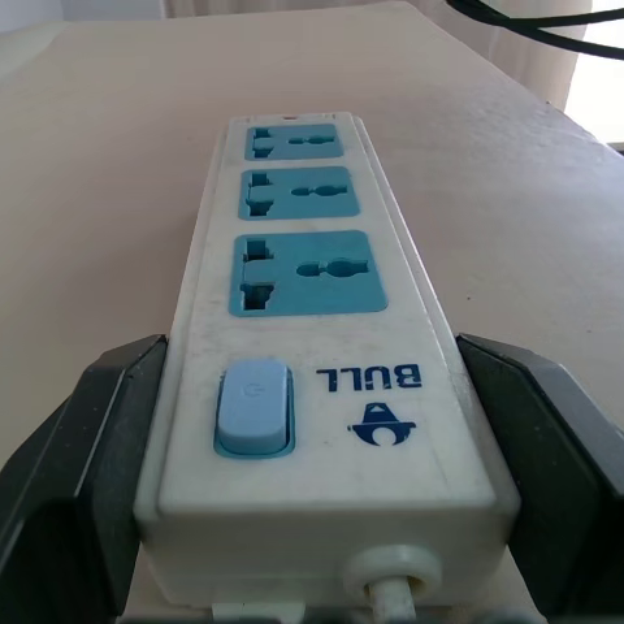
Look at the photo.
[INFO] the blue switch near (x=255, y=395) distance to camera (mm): 81
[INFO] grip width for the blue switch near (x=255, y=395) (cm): 1
